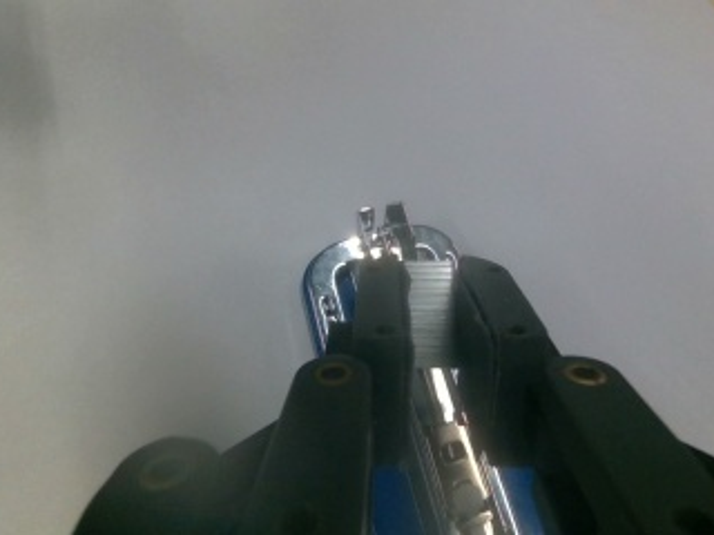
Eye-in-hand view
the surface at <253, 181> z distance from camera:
20.0 cm.
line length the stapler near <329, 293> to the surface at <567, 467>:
11.0 cm.
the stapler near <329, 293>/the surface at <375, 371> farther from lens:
The stapler near <329, 293>.
